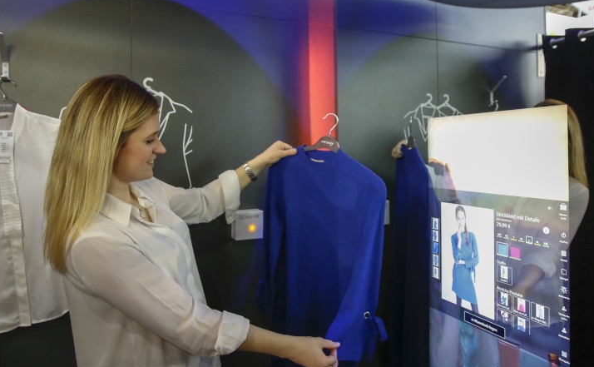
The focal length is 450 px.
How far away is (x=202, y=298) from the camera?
149 cm

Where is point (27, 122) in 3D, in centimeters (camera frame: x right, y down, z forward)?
(-102, -23, 171)

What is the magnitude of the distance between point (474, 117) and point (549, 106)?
0.21 meters

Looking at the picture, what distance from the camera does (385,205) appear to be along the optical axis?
5.03ft

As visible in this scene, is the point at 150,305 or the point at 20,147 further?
the point at 20,147

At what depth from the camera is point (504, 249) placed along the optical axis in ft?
3.80

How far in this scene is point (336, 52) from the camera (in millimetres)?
1871

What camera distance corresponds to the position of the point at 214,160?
1955 mm

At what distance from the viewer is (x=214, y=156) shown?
6.41 feet

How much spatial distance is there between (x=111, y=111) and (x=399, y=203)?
0.95 metres

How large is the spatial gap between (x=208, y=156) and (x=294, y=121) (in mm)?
425

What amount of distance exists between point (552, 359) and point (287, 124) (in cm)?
138

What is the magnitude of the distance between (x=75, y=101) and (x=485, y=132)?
109 cm

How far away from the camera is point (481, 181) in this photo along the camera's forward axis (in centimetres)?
122

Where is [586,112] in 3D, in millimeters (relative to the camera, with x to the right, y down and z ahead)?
(610, -148, 978)

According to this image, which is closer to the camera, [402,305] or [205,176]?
[402,305]

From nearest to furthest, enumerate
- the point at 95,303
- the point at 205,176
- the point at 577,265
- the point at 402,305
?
the point at 577,265
the point at 95,303
the point at 402,305
the point at 205,176

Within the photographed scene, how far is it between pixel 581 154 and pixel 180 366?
1.20 meters

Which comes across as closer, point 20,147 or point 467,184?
point 467,184

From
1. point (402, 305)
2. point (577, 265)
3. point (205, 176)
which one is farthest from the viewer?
point (205, 176)

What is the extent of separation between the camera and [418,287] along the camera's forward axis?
150 cm

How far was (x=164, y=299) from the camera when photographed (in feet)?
3.75

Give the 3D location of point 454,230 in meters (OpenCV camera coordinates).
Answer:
(0.45, 0.14, 1.32)
